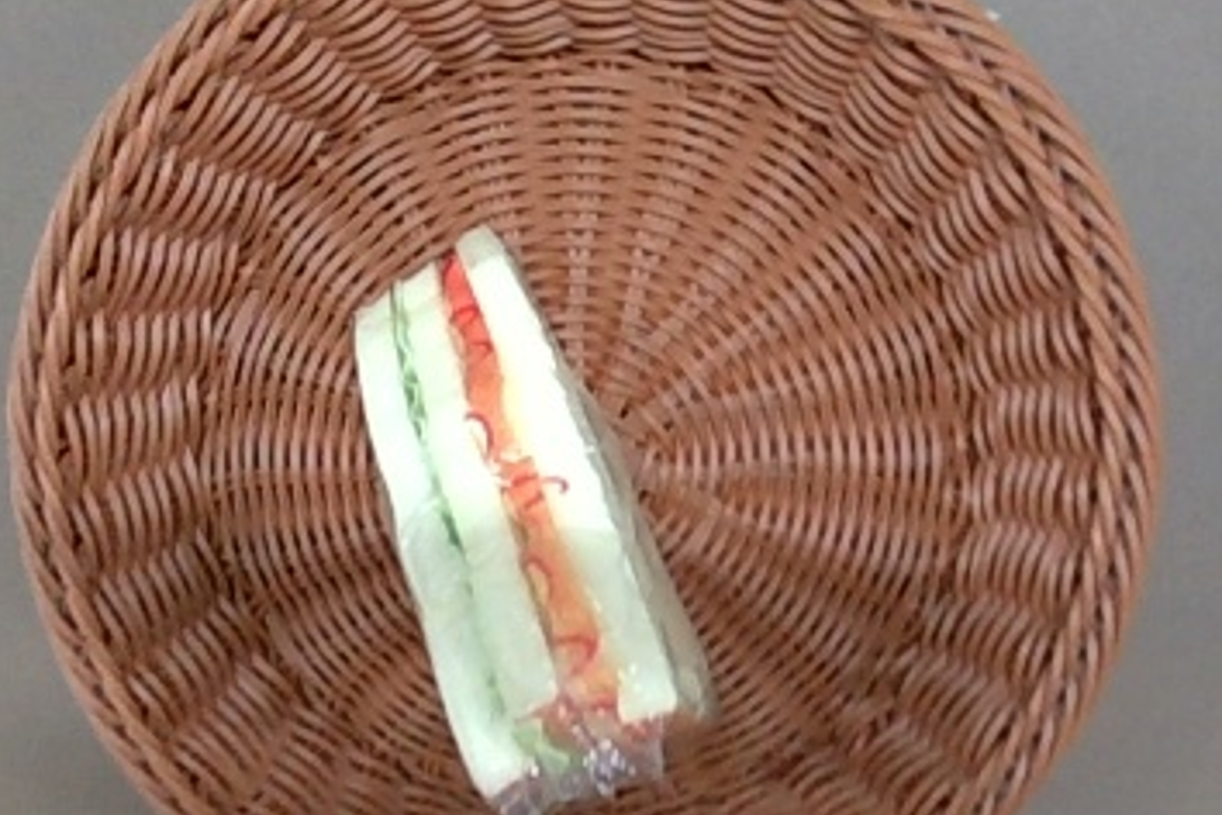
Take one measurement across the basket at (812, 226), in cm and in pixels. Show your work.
Actual span ≈ 28.7 cm
Opposite edges: (12, 426), (1154, 426)
Apparent span = 1154 - 12 = 1142 px
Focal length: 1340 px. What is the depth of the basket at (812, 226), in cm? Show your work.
Depth = focal length × actual span / apparent span = 1340 × 28.7 / 1142 = 33.7 cm
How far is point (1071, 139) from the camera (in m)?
0.312
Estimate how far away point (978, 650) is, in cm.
36.7
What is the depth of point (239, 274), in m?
0.374
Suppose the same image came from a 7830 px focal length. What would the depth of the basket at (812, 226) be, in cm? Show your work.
Depth = focal length × actual span / apparent span = 7830 × 28.7 / 1142 = 196.8 cm
